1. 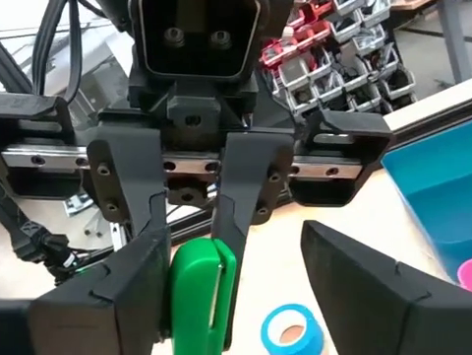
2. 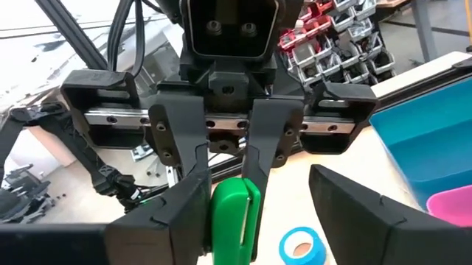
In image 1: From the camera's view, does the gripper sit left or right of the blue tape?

Left.

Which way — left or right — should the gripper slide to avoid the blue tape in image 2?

Left.

